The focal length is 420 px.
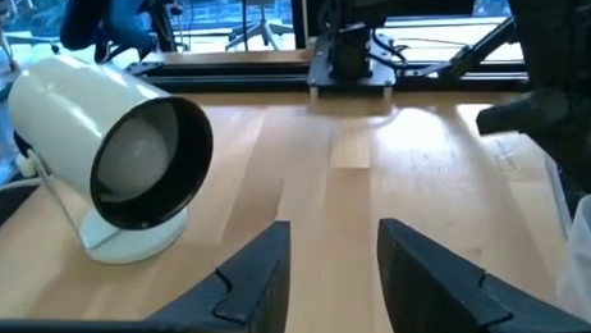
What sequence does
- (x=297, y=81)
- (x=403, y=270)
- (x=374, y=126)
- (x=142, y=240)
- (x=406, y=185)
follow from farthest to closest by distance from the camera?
1. (x=297, y=81)
2. (x=374, y=126)
3. (x=406, y=185)
4. (x=142, y=240)
5. (x=403, y=270)

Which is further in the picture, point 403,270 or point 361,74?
point 361,74

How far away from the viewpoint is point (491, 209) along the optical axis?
414 millimetres

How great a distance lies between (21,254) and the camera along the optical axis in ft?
1.287

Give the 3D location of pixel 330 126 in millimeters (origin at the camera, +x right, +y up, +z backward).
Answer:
(47, 54, -556)

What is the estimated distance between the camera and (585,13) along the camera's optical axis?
12.05 inches

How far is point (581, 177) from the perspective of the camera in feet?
1.120

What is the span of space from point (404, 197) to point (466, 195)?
0.063m

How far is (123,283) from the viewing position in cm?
36.0

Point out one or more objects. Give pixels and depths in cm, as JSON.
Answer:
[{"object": "white cylinder", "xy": [113, 163], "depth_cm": 31.8}]

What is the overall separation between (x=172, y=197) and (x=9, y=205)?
0.752 feet

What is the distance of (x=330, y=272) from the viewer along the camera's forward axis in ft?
1.187

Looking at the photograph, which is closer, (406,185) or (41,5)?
(406,185)

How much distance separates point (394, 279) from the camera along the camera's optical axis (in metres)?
0.095

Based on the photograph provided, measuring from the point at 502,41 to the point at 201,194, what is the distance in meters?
0.446

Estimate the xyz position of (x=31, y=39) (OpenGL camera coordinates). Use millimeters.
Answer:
(-2077, 1001, -3197)

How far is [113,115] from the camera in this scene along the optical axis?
0.278 metres

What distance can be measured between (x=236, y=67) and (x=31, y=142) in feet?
1.354
